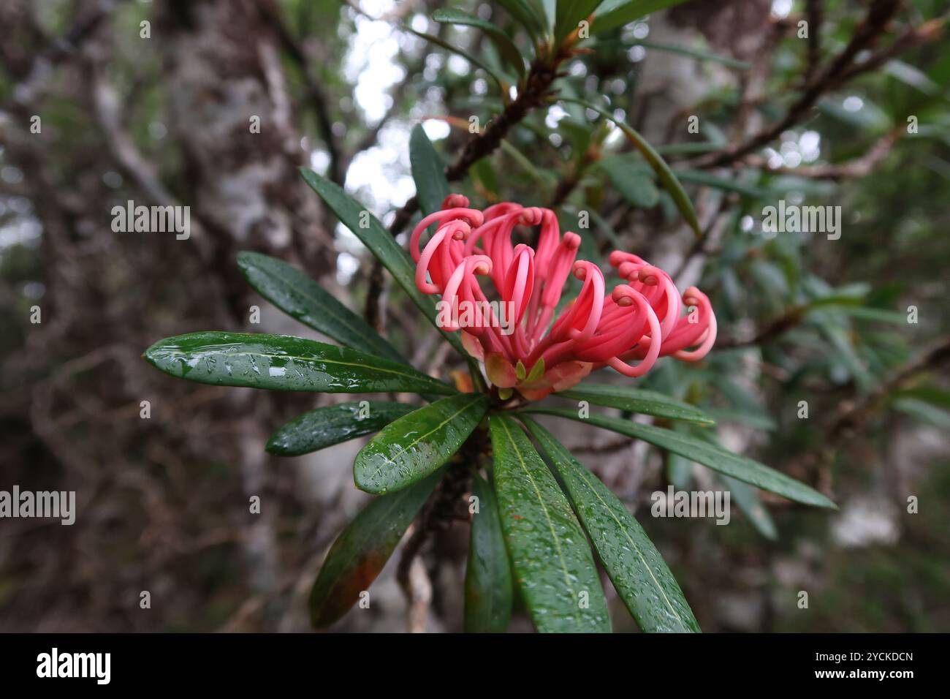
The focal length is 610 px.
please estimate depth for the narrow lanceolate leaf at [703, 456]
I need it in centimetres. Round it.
It's roughly 13 centimetres from the lens.
